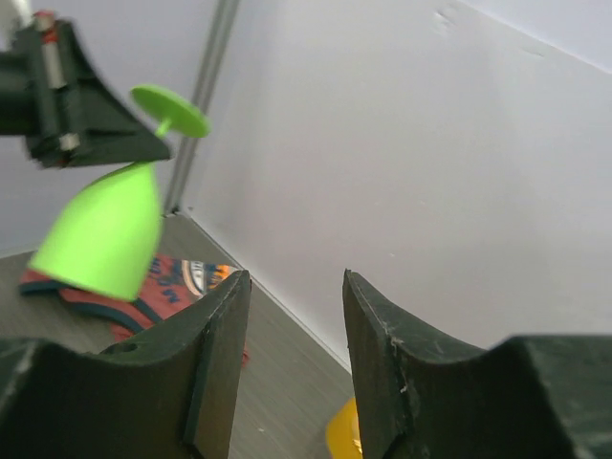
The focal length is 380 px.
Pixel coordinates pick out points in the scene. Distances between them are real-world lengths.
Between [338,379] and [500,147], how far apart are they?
461mm

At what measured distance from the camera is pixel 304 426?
57.4cm

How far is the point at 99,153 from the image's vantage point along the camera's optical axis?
286 millimetres

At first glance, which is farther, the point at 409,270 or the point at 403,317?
the point at 409,270

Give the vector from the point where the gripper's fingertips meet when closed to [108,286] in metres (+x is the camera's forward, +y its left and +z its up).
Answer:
(0.130, 0.142, -0.022)

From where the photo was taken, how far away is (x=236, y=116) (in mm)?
742

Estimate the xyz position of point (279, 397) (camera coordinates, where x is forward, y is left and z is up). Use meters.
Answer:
(0.596, 0.034, -0.260)

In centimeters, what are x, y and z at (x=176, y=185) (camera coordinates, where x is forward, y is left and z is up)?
(86.0, 28.5, 11.2)

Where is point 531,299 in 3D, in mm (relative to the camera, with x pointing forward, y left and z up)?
(518, -321, -92)

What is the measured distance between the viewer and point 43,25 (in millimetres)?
249

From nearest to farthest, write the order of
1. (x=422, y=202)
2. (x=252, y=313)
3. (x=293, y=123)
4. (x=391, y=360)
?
(x=391, y=360) < (x=422, y=202) < (x=293, y=123) < (x=252, y=313)

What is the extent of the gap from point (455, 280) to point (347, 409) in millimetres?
253

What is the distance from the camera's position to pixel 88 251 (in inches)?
10.75

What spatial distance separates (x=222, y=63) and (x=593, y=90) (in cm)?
59.8

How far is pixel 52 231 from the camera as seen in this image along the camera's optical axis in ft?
0.920

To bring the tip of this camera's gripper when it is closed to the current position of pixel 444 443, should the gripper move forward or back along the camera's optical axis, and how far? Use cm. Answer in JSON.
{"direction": "back", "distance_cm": 9.6}

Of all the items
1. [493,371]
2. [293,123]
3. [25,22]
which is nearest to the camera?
[493,371]

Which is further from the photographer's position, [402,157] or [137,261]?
[402,157]

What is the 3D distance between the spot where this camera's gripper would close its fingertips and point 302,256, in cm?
57.9

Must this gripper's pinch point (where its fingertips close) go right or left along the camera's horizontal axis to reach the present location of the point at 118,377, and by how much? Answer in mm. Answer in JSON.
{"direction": "left", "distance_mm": 20}

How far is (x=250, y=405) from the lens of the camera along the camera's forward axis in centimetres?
56.3

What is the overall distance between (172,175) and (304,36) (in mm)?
421

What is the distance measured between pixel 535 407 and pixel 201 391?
63 mm

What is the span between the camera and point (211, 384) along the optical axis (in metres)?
0.086

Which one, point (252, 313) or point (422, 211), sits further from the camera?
point (252, 313)

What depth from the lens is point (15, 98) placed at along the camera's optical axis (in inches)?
9.56

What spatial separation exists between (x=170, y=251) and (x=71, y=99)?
51.9 cm
